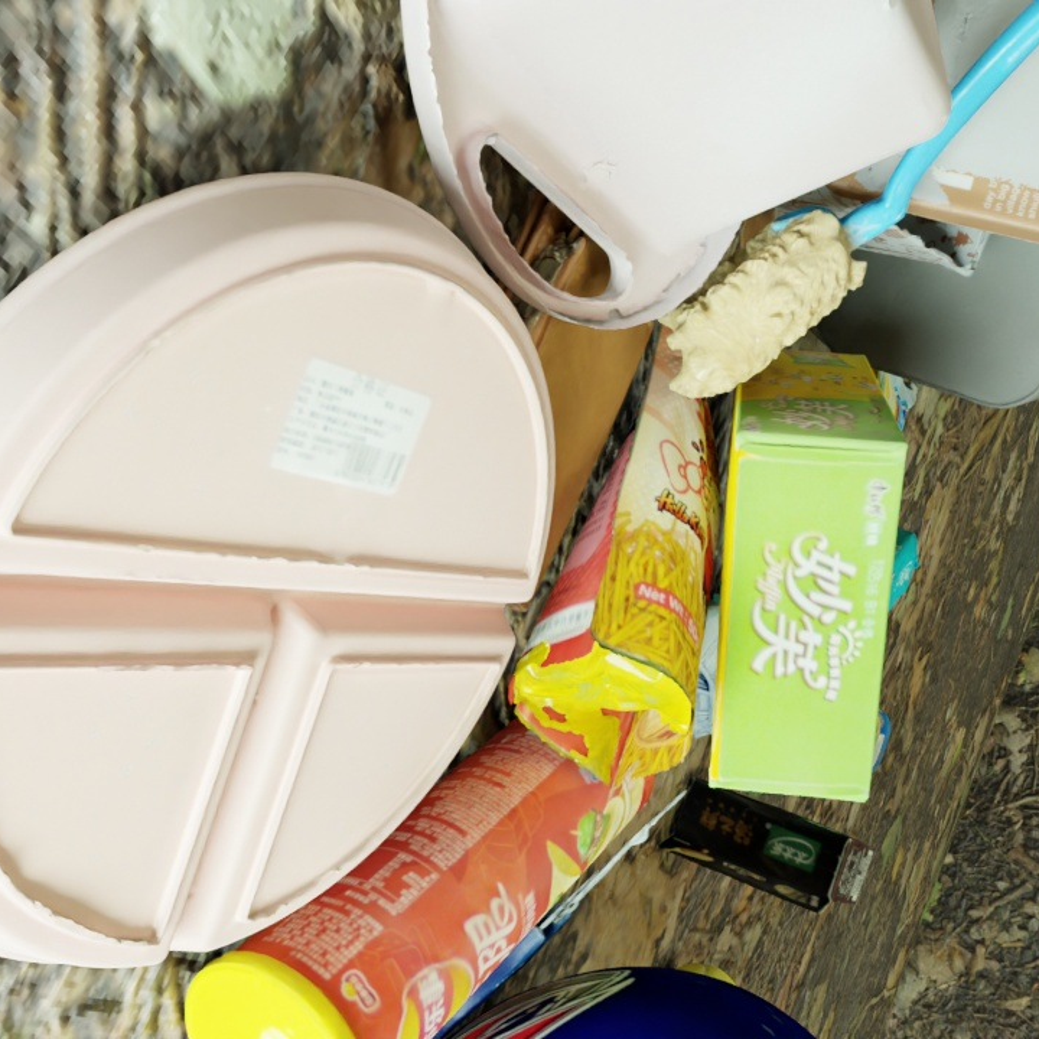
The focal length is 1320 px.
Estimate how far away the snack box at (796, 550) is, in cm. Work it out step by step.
Edges: (825, 351), (782, 794)
True size ≈ 20.9 cm
Size in the image = √((825 − 782)² + (794 − 351)²) = 445 px
Depth = focal length × true size / size in the image = 1320 × 20.9 / 445 = 62.0 cm
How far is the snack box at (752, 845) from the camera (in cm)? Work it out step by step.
Edges: (673, 811), (861, 887)
True size ≈ 13.4 cm
Size in the image = √((861 − 673)² + (887 − 811)²) = 203 px
Depth = focal length × true size / size in the image = 1320 × 13.4 / 203 = 87.1 cm
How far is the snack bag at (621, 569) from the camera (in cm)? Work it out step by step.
Edges: (707, 408), (555, 751)
True size ≈ 16.1 cm
Size in the image = √((707 − 555)² + (751 − 408)²) = 375 px
Depth = focal length × true size / size in the image = 1320 × 16.1 / 375 = 56.7 cm
